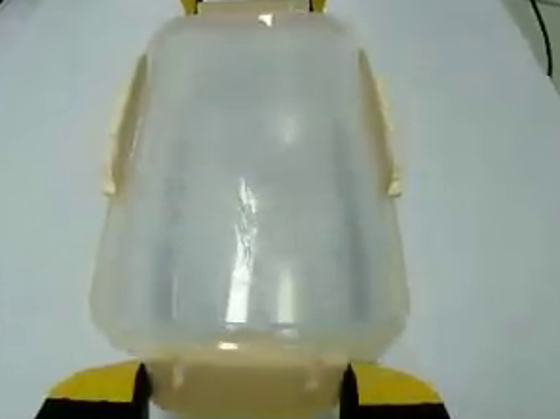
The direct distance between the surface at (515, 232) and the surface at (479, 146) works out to 2.5 inches.
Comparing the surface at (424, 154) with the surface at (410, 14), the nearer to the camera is the surface at (424, 154).
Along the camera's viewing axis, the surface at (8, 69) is 12.1 inches out.
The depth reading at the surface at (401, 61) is 11.1 inches.
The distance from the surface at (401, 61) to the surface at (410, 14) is 2.9 inches.
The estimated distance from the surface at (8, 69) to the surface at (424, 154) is 14.7 inches.
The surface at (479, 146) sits 9.6 inches from the camera.
